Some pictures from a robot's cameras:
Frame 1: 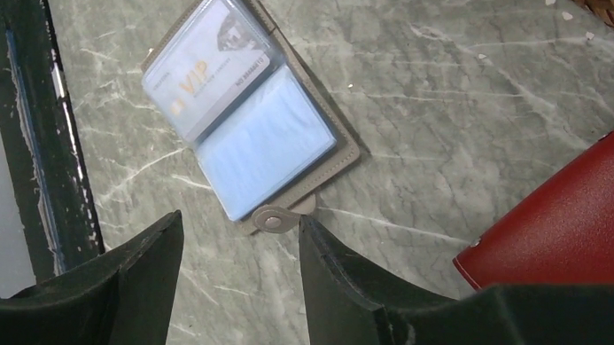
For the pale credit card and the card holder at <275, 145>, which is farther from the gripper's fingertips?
The pale credit card
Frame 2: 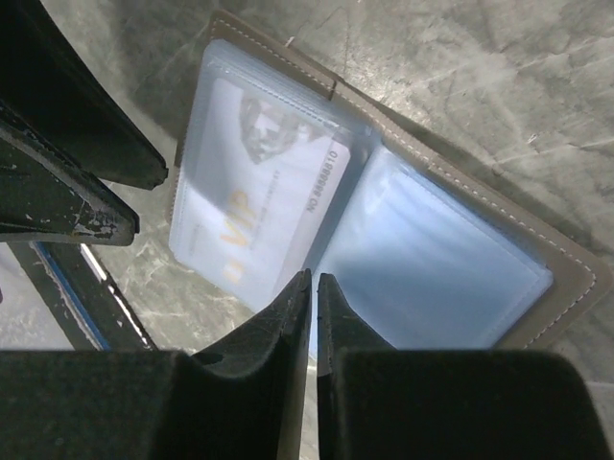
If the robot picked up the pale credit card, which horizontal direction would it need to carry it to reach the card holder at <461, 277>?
Right
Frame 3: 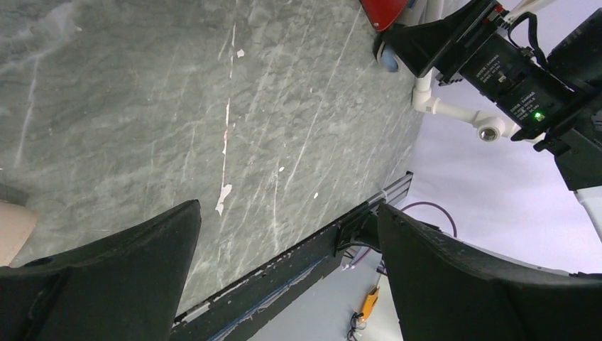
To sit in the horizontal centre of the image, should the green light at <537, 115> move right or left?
Left
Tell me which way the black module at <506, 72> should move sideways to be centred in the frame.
Left
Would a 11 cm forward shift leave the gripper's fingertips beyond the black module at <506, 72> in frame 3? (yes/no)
No
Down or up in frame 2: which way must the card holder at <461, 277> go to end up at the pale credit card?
Up
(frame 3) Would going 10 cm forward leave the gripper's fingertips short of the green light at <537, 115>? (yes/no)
Yes
